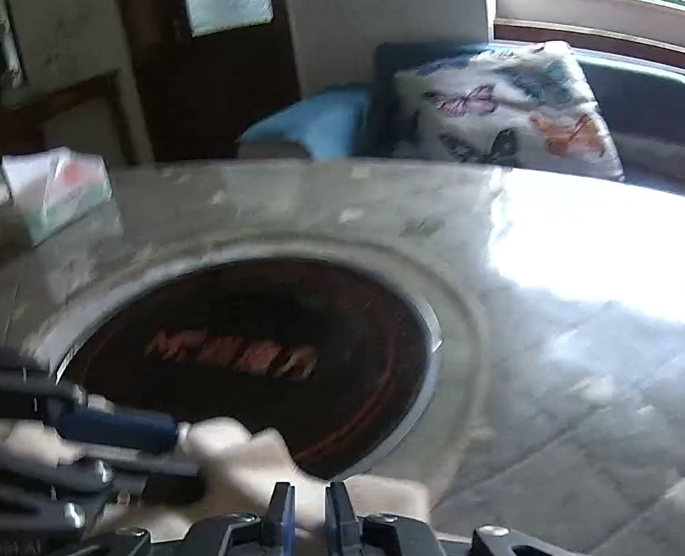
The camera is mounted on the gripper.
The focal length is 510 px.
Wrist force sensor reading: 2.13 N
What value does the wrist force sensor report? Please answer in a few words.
2.13 N

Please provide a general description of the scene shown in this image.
The image shows a grey, shiny tabletop with a round black panel set into it, bearing red lettering, and a white and green box at the left. Dark gripper parts and a cream-coloured item appear along the lower edge. Behind the table are a blue sofa with a butterfly-patterned cushion and a dark brown door.

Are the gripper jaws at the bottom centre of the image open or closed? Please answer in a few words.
Slightly open.

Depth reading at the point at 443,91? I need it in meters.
1.435m

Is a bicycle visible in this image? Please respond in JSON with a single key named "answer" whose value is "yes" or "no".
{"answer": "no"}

